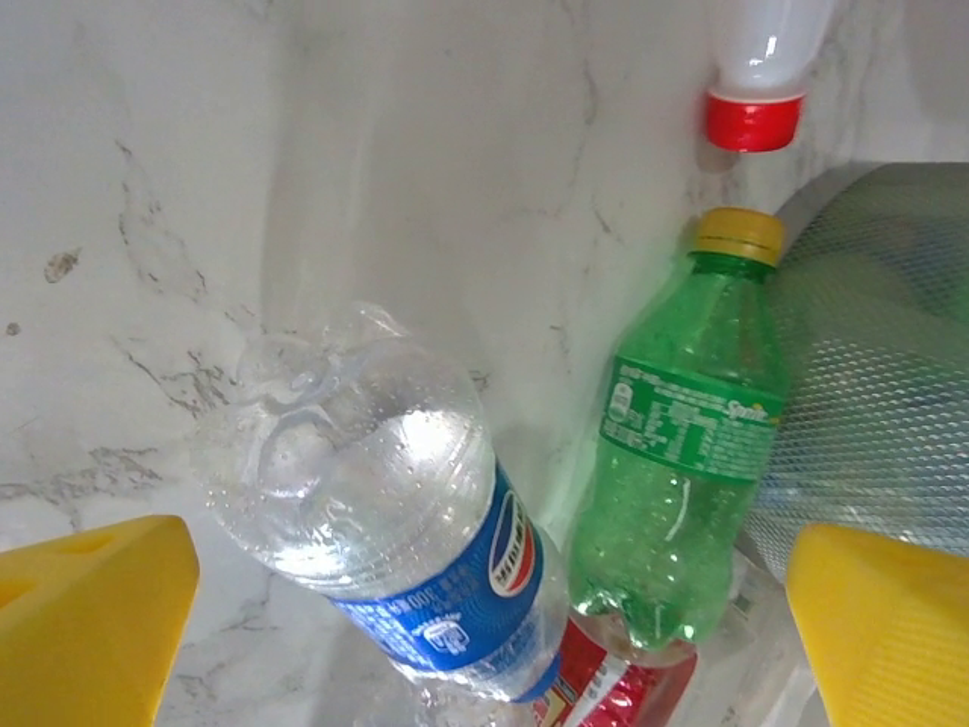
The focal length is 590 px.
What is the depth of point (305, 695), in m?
0.203
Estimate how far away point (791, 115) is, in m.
0.196
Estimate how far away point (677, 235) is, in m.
0.229
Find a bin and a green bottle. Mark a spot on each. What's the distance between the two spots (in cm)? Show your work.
Bin: at (894, 380), depth ≈ 21.2 cm
Green bottle: at (682, 456), depth ≈ 20.1 cm
Offset across the image ≈ 8.5 cm
Depth offset = 21.2 - 20.1 = 1.1 cm
Total distance = sqrt(offset across the image^2 + depth offset^2) = sqrt(8.5^2 + 1.1^2) = 8.6 cm
